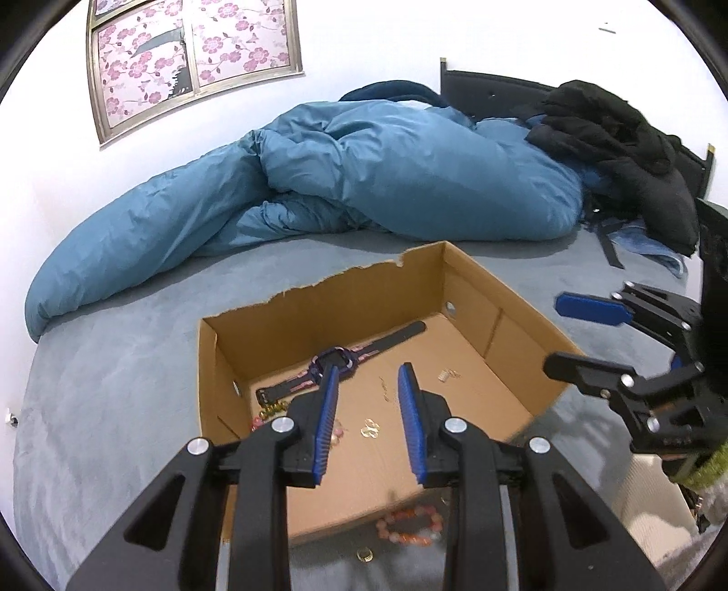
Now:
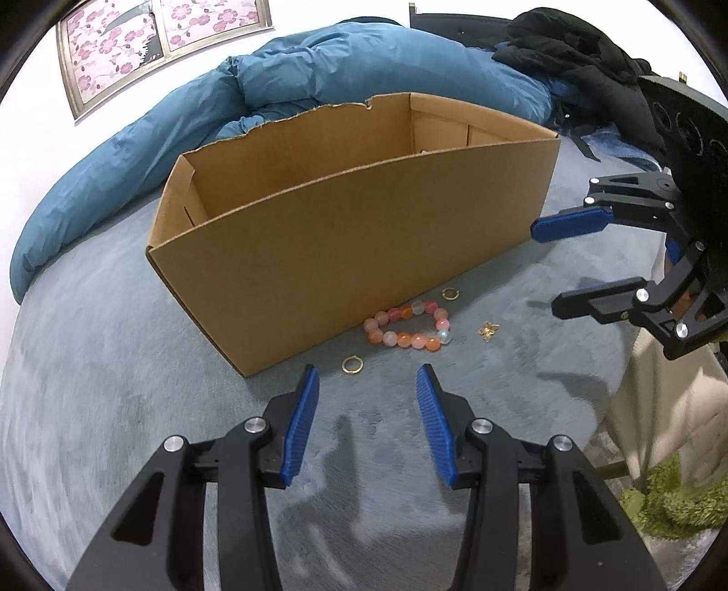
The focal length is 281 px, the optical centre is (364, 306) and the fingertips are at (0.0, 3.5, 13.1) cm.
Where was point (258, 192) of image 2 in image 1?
[284, 354]
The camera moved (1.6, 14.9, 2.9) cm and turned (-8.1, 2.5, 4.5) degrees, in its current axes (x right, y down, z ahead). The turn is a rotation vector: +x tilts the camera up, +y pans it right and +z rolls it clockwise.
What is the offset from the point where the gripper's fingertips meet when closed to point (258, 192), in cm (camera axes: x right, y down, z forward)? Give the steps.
Match in image 1: (284, 354)
Lens distortion: too large to triangulate
Depth by eye ≈ 28.8 cm
Right of the camera ≈ -12.2 cm
Down from the camera ≈ -13.2 cm
Offset = (right, down, depth) − fingertips = (-12.2, -13.2, 28.8) − (0.0, 3.5, 13.1) = (-12.2, -16.7, 15.7) cm
Would closing now pinch that exact spot? no
